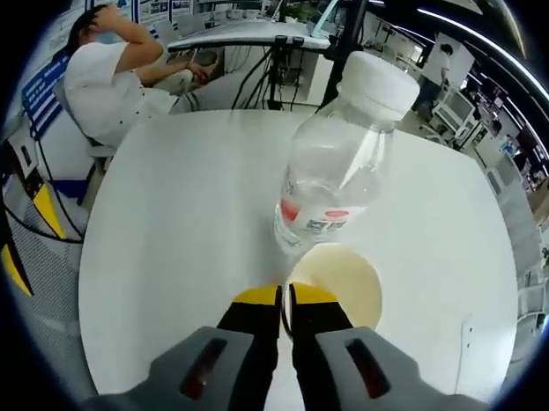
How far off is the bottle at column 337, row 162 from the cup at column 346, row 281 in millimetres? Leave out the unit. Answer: 81
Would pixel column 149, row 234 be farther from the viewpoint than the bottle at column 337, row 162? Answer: Yes.
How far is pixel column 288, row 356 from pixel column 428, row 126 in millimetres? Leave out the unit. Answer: 3534
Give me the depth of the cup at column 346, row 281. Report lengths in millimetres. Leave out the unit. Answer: 112
